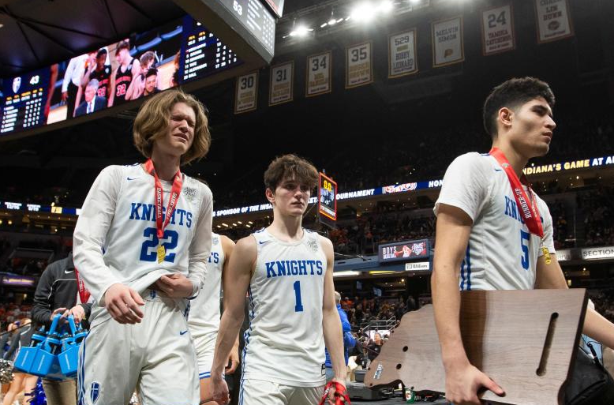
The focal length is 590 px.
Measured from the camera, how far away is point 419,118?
31.9m

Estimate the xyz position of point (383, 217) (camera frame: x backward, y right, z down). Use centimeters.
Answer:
(-3173, 396, 77)

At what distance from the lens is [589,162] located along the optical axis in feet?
85.1

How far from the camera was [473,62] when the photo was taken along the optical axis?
87.8 ft

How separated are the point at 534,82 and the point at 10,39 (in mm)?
8055

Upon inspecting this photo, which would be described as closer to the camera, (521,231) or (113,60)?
(521,231)

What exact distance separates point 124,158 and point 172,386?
104ft

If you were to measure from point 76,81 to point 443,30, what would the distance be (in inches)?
455

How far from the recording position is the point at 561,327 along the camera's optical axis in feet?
6.13

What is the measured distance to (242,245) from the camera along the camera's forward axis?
3.54 m

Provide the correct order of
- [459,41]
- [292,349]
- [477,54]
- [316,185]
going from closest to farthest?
[292,349] < [316,185] < [459,41] < [477,54]

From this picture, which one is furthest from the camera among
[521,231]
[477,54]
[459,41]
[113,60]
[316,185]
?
[477,54]

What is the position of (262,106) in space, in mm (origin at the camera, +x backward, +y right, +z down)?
(-30932, -2388, -5114)

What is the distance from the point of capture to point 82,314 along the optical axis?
3681mm

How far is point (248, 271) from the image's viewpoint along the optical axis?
357 centimetres

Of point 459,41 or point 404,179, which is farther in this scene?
point 404,179

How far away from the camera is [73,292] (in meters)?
4.56

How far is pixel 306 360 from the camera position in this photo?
343 cm

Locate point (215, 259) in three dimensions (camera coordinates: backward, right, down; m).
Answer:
(-4.72, -0.74, 0.46)

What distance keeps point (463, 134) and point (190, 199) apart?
29.8m

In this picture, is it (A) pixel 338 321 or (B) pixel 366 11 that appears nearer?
(A) pixel 338 321

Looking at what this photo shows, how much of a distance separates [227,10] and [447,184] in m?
3.84

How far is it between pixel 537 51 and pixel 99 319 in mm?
26655
